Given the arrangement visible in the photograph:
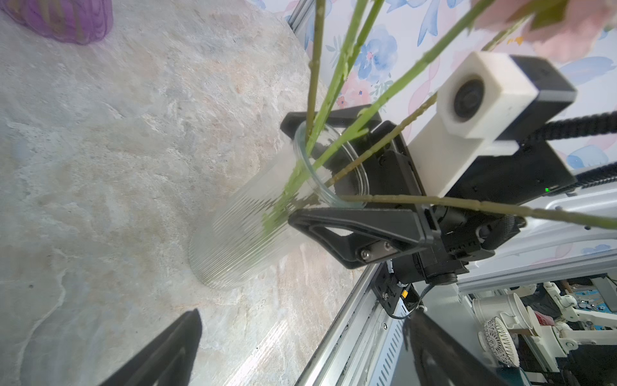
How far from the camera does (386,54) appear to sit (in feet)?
2.146

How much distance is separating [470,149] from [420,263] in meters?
0.377

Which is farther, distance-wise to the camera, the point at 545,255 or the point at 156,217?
the point at 545,255

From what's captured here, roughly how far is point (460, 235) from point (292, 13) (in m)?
0.845

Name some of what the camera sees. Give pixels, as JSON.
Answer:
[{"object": "ribbed glass vase", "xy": [240, 240]}]

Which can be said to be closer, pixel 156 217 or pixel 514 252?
pixel 156 217

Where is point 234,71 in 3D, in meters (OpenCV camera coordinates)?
(-0.140, -0.242, 0.441)

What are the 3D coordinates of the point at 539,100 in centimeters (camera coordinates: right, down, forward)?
(10.4, -4.0, 9.5)

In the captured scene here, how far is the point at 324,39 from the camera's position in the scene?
74.7 cm

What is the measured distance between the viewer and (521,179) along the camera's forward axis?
163 mm

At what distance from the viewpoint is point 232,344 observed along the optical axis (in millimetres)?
240

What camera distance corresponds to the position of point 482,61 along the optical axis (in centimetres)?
10.7

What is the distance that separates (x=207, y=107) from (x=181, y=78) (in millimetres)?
56

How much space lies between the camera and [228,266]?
216mm

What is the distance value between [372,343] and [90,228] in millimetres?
416

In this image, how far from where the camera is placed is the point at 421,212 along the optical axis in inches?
5.56

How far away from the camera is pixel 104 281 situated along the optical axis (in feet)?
0.645

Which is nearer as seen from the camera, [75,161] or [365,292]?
[75,161]
